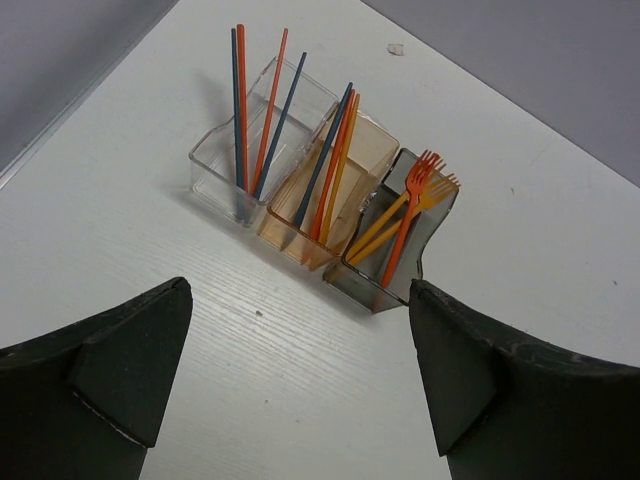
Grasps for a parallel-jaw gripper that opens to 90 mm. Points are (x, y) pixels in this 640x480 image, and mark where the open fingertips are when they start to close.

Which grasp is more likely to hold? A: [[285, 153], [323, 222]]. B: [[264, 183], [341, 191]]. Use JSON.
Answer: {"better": "B", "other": "slips"}

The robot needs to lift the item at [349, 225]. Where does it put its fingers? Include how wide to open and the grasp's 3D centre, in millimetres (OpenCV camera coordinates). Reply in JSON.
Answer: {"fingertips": [[272, 179], [337, 198]], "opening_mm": 75, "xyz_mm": [-7, -58, 421]}

